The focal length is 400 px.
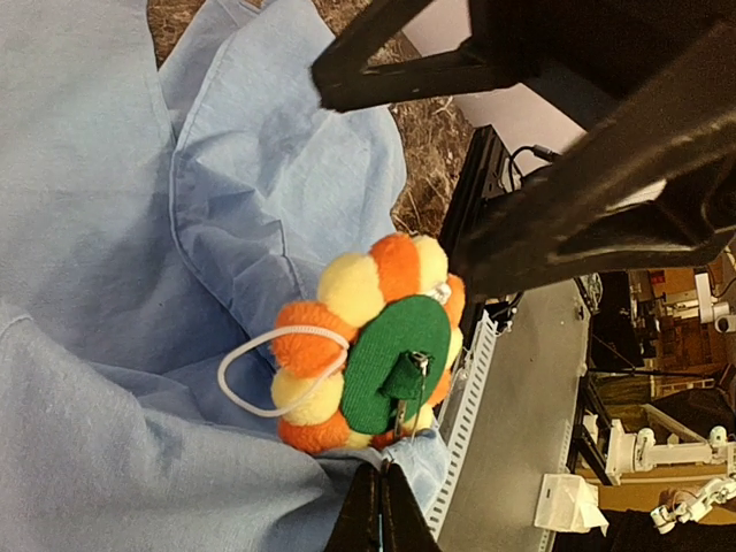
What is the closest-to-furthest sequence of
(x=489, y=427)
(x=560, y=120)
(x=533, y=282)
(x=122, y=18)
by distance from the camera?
1. (x=533, y=282)
2. (x=122, y=18)
3. (x=489, y=427)
4. (x=560, y=120)

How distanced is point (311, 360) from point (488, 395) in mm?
432

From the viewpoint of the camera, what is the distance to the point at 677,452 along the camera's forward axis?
705 millimetres

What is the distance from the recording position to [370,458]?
0.09 meters

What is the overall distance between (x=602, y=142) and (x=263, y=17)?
25.7cm

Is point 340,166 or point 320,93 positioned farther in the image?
point 340,166

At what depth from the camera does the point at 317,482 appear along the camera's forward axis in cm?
8.3

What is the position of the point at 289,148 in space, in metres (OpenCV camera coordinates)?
(-0.046, -0.077, 0.235)

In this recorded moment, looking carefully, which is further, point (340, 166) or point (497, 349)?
point (497, 349)

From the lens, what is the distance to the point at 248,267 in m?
0.17

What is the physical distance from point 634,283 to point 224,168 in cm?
427.3

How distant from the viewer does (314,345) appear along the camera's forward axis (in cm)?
8.7

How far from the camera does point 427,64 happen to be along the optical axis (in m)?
0.11

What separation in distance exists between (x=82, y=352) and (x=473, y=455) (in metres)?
0.41

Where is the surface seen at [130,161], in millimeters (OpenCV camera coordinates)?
(-147, -71, 214)

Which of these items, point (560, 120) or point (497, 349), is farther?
point (560, 120)

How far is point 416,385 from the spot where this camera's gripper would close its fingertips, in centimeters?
2.8

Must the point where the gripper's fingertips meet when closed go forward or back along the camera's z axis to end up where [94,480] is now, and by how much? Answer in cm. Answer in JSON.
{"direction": "back", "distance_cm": 3.5}

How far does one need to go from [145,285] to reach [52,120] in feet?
0.41

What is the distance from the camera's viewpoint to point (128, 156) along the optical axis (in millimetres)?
213

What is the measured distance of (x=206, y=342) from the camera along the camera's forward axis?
0.702 ft

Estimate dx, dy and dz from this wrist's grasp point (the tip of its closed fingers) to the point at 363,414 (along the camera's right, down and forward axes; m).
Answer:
(-0.002, -0.018, 0.005)

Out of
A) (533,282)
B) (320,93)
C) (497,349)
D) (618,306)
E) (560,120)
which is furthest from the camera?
(618,306)

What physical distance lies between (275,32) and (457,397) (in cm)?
39.0

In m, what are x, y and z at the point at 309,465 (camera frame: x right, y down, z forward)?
(-0.012, 0.044, 0.083)

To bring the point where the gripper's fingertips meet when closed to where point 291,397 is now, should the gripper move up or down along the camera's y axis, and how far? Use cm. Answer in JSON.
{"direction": "up", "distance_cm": 2.5}

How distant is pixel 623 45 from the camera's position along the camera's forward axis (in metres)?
0.08
